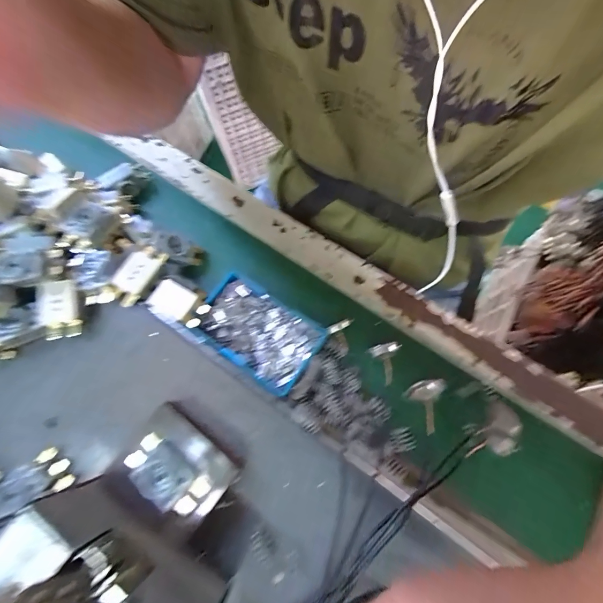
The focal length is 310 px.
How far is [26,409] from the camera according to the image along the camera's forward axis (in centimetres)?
27.7

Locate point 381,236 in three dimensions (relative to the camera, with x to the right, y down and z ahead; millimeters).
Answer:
(87, -71, 340)

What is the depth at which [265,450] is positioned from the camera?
264mm

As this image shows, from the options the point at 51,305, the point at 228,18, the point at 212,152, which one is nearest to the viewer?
the point at 228,18

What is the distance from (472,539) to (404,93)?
0.333 meters

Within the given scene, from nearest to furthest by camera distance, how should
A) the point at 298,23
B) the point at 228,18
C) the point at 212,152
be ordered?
the point at 298,23
the point at 228,18
the point at 212,152

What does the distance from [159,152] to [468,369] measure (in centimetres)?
42.8

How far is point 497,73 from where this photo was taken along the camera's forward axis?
0.534ft

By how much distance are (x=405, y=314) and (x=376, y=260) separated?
0.074 meters

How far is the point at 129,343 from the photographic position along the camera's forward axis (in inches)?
11.39

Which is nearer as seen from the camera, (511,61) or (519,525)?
(511,61)

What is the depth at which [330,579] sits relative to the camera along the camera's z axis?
220 mm

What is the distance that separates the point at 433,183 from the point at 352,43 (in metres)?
0.111

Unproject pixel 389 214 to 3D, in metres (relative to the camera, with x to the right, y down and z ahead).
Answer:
(0.094, -0.092, 0.328)

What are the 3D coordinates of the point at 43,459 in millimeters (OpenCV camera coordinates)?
(-209, 128, 260)

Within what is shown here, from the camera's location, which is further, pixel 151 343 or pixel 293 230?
pixel 293 230

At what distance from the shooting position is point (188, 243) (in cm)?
33.1

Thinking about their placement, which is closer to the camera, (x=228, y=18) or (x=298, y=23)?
(x=298, y=23)

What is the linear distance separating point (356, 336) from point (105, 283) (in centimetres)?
24.1

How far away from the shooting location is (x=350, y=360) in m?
0.306

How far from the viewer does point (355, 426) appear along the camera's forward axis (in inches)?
10.90

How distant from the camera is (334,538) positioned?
0.228 m

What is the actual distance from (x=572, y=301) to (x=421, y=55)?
63.3 centimetres
